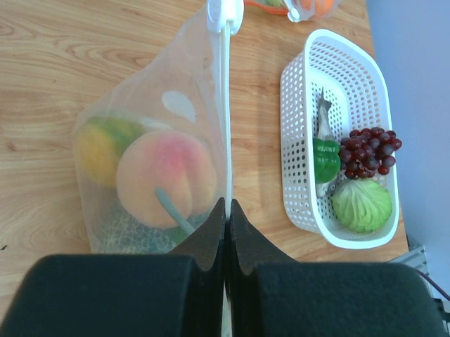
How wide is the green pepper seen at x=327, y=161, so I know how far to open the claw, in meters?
around 0.039 meters
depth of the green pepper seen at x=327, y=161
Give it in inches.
around 15.4 inches
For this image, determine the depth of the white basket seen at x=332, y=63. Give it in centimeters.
around 52.5 centimeters
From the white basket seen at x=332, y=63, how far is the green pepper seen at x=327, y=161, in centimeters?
around 24.2 centimeters
